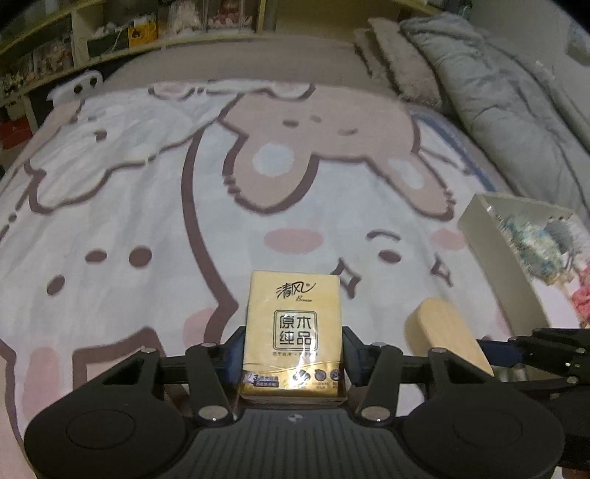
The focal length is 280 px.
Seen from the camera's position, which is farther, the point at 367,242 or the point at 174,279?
the point at 367,242

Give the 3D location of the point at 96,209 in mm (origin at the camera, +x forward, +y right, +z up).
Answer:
(212, -194, 58)

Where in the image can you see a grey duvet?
[516, 110]

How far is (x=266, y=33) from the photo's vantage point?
2.412 ft

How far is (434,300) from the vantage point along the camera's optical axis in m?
0.193

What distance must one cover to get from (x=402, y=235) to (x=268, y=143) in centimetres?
18.9

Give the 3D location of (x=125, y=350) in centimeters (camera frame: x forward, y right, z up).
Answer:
(14.9, -11.1, -5.3)

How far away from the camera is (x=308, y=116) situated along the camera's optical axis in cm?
36.8

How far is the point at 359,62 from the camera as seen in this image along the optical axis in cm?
69.8

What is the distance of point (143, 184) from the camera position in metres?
0.240

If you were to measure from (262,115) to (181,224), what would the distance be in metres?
0.228

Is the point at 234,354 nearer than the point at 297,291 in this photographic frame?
Yes

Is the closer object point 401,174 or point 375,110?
point 401,174

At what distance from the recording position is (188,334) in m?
0.165

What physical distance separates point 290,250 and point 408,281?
0.105m

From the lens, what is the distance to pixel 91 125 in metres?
0.295

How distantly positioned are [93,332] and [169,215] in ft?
0.393

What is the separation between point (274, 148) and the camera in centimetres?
30.1

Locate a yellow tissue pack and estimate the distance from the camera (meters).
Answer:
(294, 333), 0.135 meters
